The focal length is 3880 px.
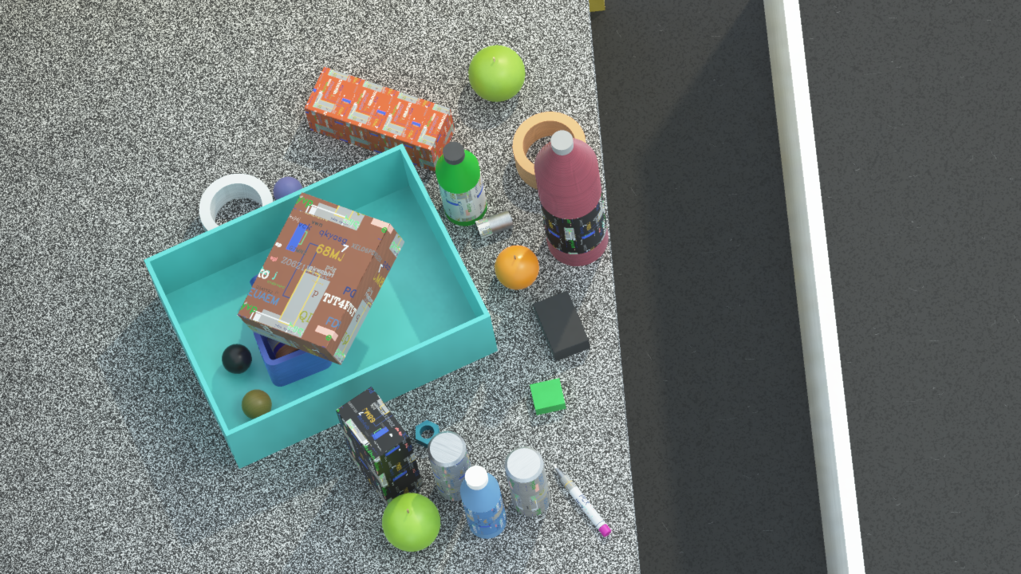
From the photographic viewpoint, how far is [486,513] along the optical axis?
5279 mm

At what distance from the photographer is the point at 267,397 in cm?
544.3

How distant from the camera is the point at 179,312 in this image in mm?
5546

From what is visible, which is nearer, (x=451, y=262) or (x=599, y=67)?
(x=451, y=262)

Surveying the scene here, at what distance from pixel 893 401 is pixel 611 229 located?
55.0 cm

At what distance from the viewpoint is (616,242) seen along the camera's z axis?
6.335 m

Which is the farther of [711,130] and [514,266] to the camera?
[711,130]

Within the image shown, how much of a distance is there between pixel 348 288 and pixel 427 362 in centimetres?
16.2

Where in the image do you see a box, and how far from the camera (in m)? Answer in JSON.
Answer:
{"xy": [561, 325], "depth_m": 5.458}

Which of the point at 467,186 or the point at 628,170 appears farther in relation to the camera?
the point at 628,170

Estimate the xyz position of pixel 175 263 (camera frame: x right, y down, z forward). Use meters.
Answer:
(-0.474, -0.033, 5.491)

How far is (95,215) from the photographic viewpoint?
5.626 m

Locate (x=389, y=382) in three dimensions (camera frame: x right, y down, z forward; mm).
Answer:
(-168, 133, 5414)

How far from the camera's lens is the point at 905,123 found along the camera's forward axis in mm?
6380

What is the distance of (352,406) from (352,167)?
39.4 centimetres

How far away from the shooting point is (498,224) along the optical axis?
553.9cm

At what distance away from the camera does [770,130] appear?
6.396 m

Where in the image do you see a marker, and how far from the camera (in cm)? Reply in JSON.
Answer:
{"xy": [583, 503], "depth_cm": 536.0}

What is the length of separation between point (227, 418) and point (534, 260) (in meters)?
0.487
